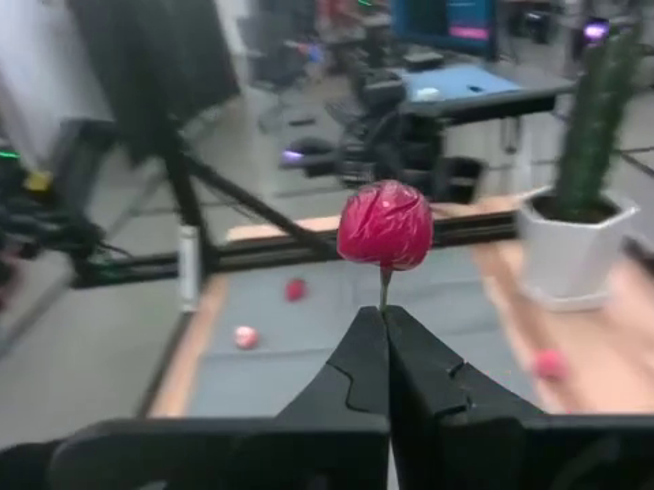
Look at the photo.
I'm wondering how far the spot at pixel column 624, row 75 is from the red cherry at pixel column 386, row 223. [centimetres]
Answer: 51.6 cm
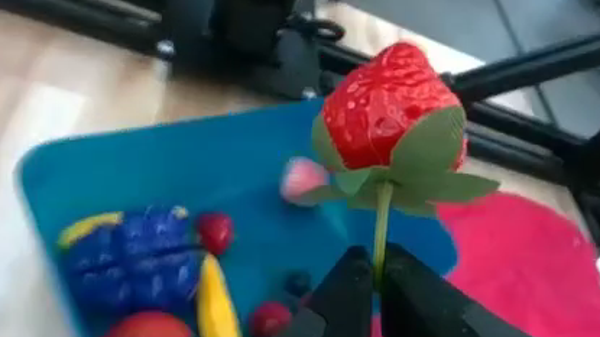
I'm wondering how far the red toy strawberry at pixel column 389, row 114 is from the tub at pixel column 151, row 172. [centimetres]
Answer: 15.6 cm
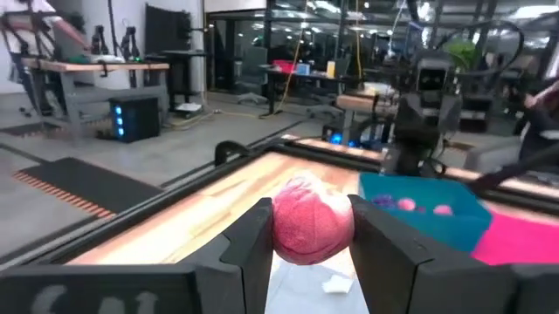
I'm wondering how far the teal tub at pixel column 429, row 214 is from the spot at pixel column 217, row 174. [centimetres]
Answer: 40.7 cm
